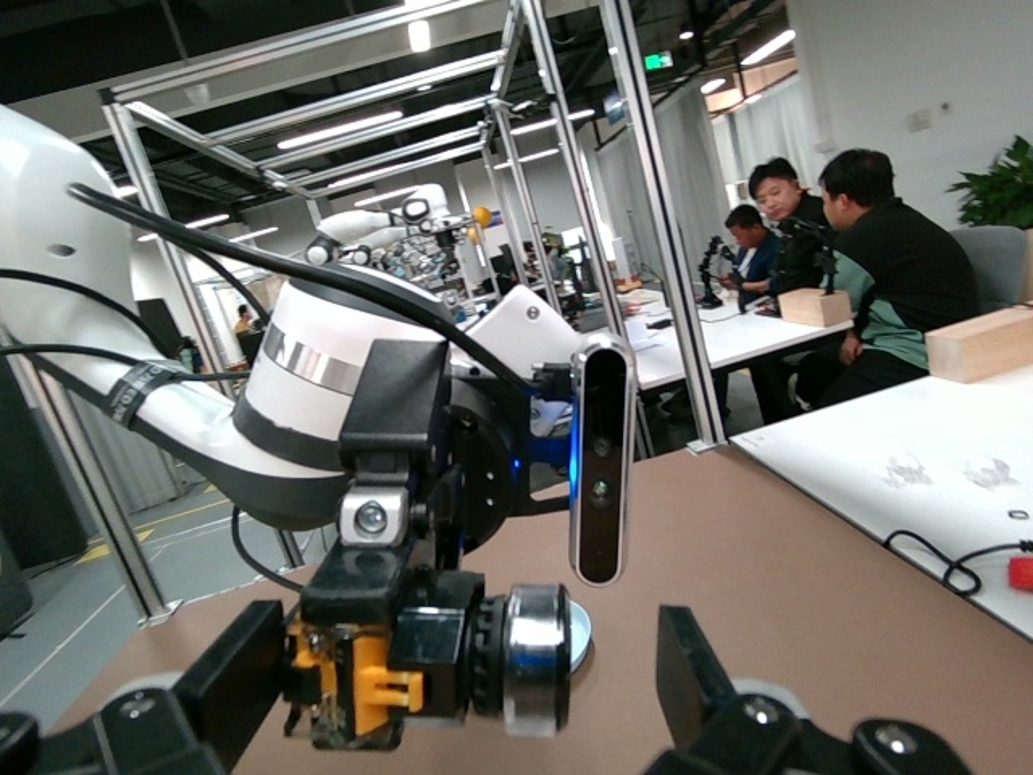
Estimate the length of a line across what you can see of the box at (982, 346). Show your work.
Physical size ≈ 11.5 cm
Edge pixels: (974, 319), (991, 375)
Apparent size = √((991 - 974)² + (375 - 319)²) = 59 px
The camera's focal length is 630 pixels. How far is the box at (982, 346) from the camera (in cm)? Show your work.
Distance from the camera = focal length × physical size / apparent size = 630 × 11.5 / 59 = 122.8 cm
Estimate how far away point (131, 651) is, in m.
1.092
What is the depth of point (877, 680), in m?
0.594
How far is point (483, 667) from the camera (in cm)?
21.6
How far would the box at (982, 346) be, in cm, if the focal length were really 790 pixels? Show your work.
Distance from the camera = focal length × physical size / apparent size = 790 × 11.5 / 59 = 154.0 cm
